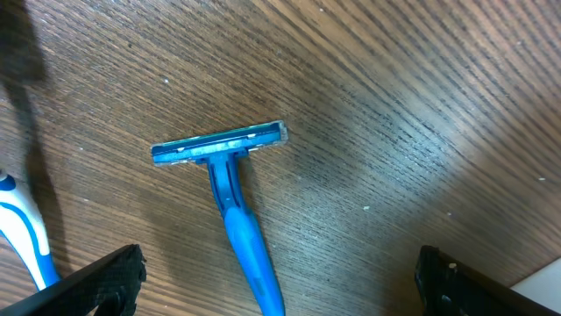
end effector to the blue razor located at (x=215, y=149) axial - 8 millimeters
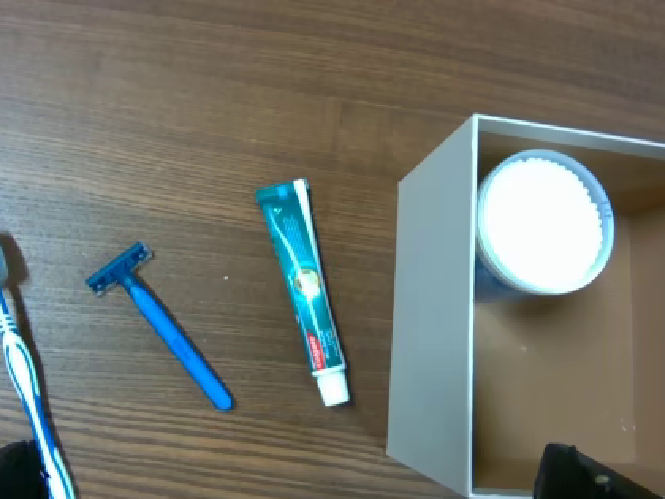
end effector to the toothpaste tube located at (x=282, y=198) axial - 251 millimeters
